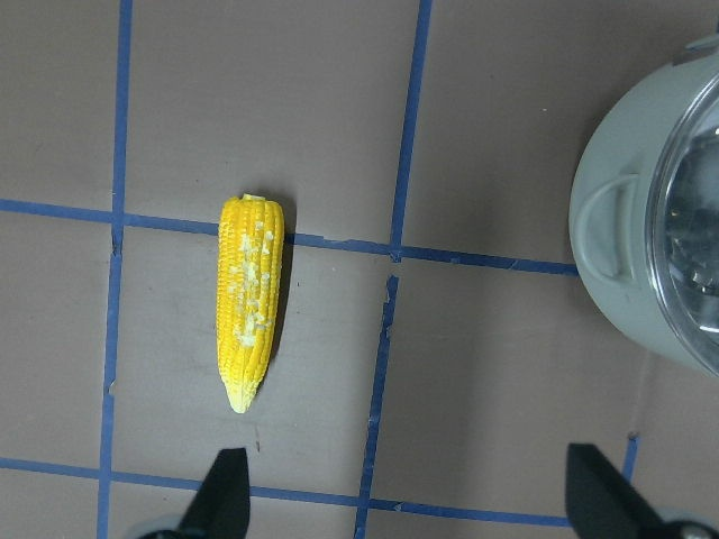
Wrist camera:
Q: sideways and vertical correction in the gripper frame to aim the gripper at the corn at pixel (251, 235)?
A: left 0.100 m, up 0.058 m
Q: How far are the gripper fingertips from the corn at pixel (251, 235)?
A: about 0.273 m
